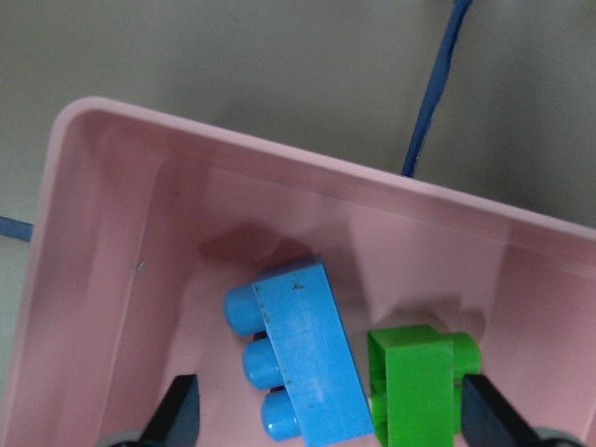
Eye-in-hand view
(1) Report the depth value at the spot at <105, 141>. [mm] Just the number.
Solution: 165
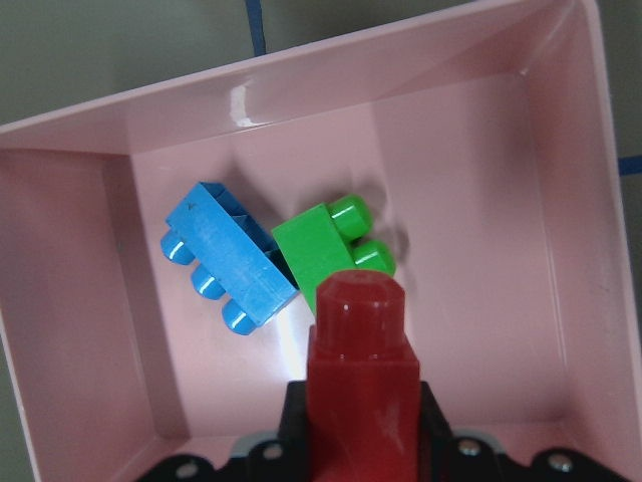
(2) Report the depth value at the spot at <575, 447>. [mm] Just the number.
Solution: 275
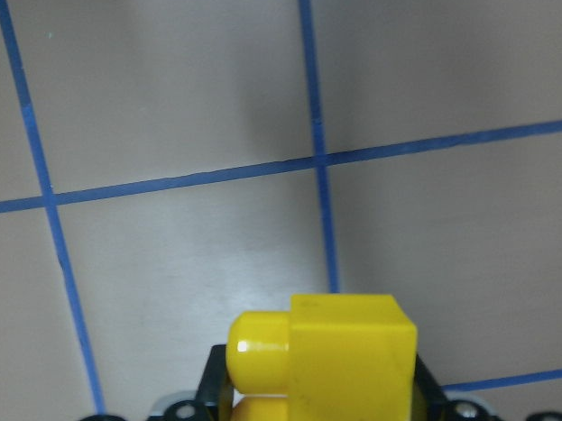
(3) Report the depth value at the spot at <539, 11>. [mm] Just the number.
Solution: 339
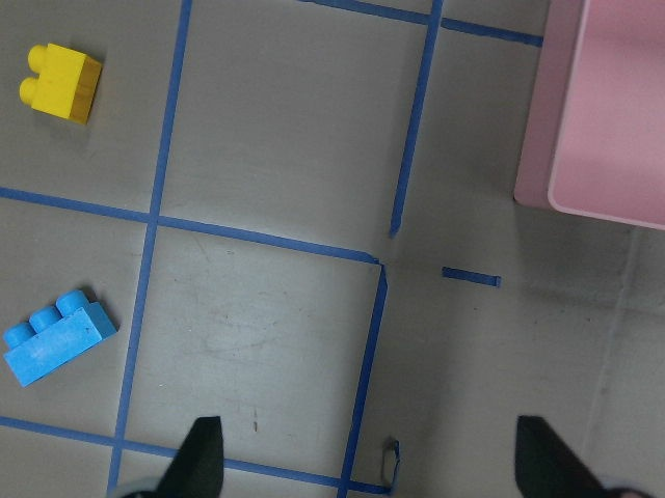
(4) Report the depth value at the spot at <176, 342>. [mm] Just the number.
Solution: 494
